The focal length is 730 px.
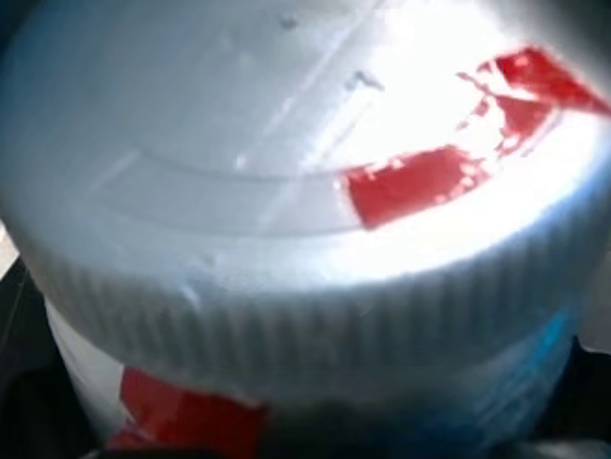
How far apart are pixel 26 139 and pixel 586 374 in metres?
0.07

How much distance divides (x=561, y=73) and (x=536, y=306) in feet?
0.06

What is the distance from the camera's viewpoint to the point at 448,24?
0.196 ft

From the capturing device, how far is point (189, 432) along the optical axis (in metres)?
0.07

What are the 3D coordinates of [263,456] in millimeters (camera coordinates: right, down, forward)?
(-4, 19, 64)

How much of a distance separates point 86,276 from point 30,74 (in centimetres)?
2.1

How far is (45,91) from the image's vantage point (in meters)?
0.06

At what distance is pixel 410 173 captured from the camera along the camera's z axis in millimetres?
54

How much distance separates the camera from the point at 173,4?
62 mm

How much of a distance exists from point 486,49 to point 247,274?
1.04 inches

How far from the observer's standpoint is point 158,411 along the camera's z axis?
65 millimetres

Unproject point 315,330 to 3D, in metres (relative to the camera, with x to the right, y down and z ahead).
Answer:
(0.001, 0.007, 0.052)

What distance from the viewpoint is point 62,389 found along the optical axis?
82mm

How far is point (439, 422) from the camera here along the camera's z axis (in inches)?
2.58

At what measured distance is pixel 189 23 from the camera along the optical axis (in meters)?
0.06

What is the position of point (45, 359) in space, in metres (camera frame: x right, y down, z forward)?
(-0.029, 0.015, 0.081)
